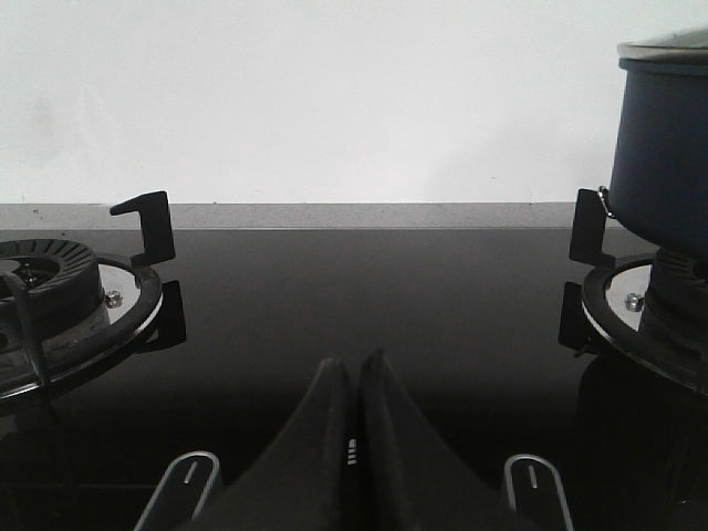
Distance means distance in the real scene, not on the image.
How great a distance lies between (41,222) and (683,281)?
525 mm

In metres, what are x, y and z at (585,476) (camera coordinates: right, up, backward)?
(0.091, -0.092, -0.217)

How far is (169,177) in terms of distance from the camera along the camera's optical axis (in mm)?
561

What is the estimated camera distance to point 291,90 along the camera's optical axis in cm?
52.4

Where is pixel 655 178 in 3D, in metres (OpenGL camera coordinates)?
(0.142, 0.031, -0.261)

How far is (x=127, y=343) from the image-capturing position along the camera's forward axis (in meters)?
0.319

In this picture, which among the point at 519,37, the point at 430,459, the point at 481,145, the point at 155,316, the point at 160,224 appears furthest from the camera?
the point at 481,145

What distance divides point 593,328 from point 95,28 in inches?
19.32

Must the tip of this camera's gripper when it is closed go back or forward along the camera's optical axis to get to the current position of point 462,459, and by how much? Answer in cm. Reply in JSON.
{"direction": "forward", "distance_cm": 11.0}

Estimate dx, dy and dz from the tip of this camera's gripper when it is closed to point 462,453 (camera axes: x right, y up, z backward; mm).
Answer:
(46, -55, -113)

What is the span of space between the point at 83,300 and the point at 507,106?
0.402 metres

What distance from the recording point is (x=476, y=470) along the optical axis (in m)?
0.220

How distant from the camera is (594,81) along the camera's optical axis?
1.691 ft

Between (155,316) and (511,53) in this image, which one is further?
(511,53)

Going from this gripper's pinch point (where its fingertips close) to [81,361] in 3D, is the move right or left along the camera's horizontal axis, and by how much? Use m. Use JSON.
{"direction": "left", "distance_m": 0.147}

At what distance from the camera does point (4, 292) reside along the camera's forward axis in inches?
11.06

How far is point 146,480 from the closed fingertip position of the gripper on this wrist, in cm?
14.6

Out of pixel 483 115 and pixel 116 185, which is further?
pixel 116 185

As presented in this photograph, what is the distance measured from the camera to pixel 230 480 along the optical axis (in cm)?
21.8

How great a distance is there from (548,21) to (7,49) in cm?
50.4

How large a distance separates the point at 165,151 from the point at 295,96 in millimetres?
144

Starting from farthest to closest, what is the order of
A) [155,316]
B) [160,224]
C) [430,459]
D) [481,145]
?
[481,145] → [160,224] → [155,316] → [430,459]

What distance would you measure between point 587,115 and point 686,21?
0.113 metres

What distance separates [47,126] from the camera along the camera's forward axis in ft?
1.787

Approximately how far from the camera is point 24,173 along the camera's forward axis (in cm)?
56.4

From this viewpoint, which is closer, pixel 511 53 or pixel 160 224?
pixel 160 224

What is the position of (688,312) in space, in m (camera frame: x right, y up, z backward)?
(0.170, -0.035, -0.280)
